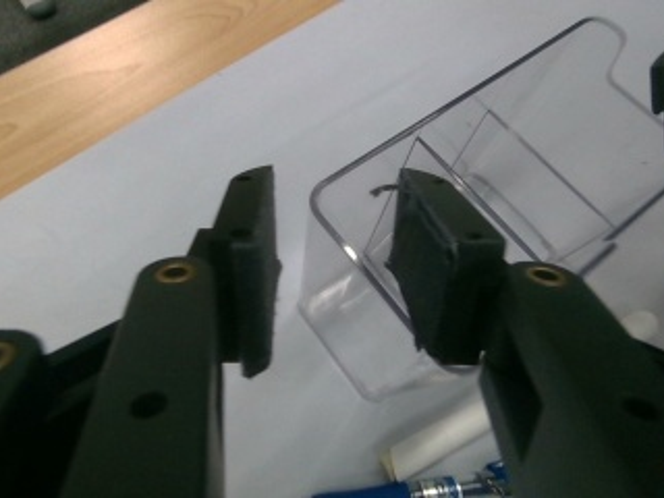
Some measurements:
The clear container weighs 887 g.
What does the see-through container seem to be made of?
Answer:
It seems to be made of clear plastic.
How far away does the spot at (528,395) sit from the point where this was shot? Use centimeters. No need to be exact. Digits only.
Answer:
8
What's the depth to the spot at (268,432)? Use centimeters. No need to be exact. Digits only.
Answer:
19
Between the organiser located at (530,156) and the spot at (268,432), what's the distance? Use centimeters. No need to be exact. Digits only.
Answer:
20
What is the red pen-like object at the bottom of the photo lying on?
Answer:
It's blue, not red, and lies on a white surface.
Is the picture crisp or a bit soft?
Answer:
A bit soft and grainy
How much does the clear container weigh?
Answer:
887 g
